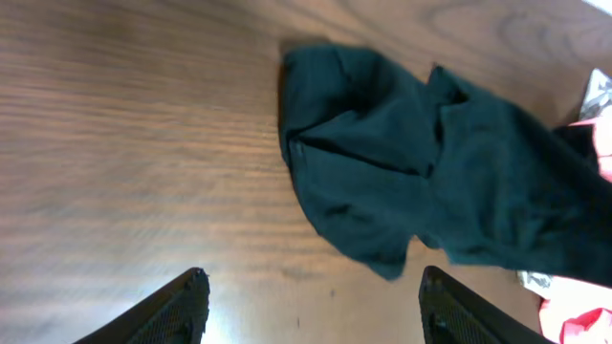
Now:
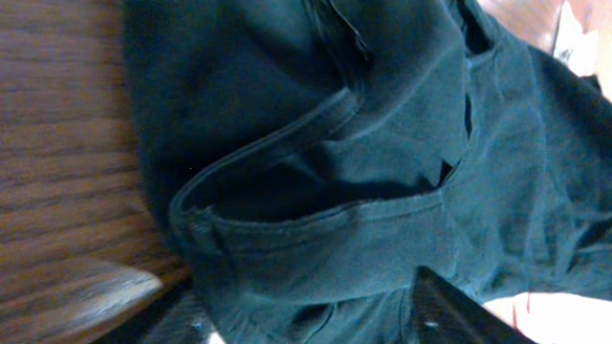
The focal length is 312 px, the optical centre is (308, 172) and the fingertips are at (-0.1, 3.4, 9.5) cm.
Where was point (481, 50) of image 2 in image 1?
[457, 102]
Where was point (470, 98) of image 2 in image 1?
[444, 127]
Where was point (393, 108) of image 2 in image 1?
[372, 118]
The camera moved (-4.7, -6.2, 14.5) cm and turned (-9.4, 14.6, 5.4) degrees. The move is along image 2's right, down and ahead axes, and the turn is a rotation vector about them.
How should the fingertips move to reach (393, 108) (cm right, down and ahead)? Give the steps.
Same point in image 1: (372, 118)
Lens distortion: small
With the camera's turn undone = (372, 118) rotated by (9.4, -14.6, -5.4) degrees = (285, 62)
Shift in x = 285 − 393 = -108 px
Pixels from centre = 285 − 308 = -23 px
Depth = (focal length × move right − pixels from centre × move ahead) / shift = (312 × (-4.7) − (-23) × 14.5) / (-108) = (-1466.4 − (-333.5)) / (-108) = -1132.9 / (-108) = 10.5 cm
Right of the camera = (x − centre x) × depth / focal length = (393 − 308) × 10.5 / 312 = 2.9 cm
Down from the camera = (y − centre y) × depth / focal length = (108 − 172) × 10.5 / 312 = -2.2 cm
From the fingertips = (right, down, depth) − fingertips = (2.9, -2.2, 10.5) − (-0.1, 3.4, 9.5) = (3.0, -5.6, 1.0) cm
Between the fingers? no
